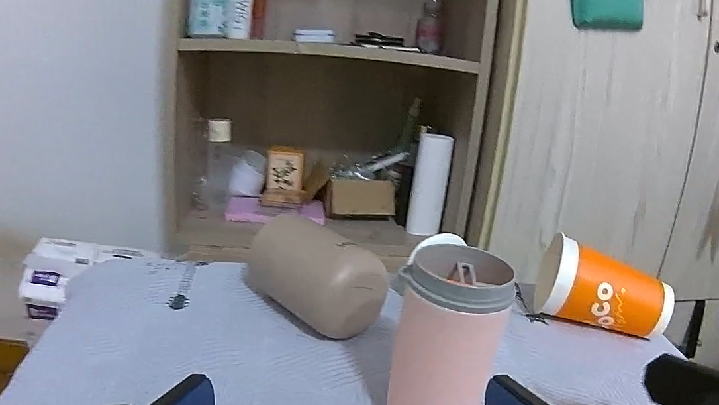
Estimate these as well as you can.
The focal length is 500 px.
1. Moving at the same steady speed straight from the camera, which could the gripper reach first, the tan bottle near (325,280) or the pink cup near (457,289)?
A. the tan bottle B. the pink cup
B
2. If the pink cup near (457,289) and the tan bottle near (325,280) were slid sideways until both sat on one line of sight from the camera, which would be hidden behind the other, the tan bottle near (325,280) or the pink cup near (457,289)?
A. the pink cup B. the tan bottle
B
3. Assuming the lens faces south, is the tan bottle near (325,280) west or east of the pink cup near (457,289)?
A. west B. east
B
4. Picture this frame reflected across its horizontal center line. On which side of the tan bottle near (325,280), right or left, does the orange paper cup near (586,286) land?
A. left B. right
B
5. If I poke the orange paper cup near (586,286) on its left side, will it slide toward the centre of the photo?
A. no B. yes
A
